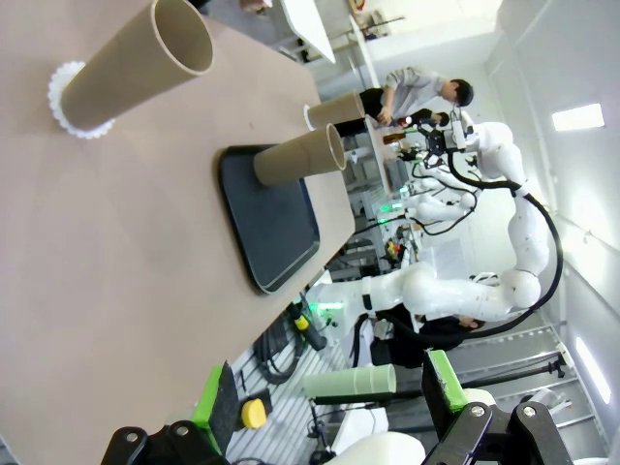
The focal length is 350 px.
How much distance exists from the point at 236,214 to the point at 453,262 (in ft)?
7.471

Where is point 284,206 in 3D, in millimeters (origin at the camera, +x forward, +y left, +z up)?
(743, 53, 66)

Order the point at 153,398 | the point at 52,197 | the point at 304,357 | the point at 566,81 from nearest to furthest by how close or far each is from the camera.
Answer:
the point at 52,197
the point at 153,398
the point at 304,357
the point at 566,81

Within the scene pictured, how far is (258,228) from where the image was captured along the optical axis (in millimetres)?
625

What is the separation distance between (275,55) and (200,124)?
0.496 m

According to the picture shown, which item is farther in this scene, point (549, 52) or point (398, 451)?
point (549, 52)

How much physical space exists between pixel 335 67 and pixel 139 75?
410.6 centimetres

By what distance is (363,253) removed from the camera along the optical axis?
2939 millimetres

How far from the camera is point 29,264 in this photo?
0.241 m

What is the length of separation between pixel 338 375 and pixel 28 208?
33.76 inches

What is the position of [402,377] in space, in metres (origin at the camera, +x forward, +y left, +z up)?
(3.745, -1.062, -1.590)

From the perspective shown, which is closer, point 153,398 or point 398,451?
point 153,398

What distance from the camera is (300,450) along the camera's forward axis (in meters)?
0.848

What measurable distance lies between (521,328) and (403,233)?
100.16 inches

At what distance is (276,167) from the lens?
0.632 meters

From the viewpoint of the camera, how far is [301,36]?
1237 millimetres

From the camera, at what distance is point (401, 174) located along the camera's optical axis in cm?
262.8

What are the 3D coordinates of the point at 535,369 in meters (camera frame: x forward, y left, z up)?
(0.641, -0.506, -0.294)

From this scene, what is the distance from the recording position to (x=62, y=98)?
0.284 m

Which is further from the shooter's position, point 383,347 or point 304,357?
point 383,347

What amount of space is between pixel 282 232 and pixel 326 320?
0.492m

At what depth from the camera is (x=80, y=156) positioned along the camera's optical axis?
31.2cm

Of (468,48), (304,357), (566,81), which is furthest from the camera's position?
(468,48)
